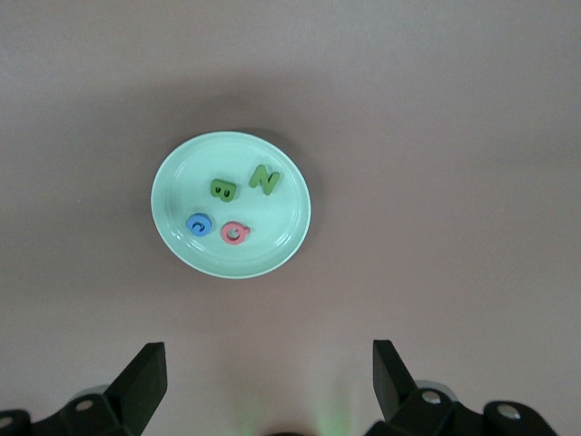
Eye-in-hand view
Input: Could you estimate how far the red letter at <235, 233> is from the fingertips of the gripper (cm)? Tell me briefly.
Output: About 31.9 cm straight-line.
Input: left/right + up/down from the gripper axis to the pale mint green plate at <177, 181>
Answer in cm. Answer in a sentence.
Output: It's 13.1 cm to the left and 7.5 cm up in the gripper's frame.
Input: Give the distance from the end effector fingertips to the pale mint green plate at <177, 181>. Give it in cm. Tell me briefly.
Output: Roughly 32.6 cm.
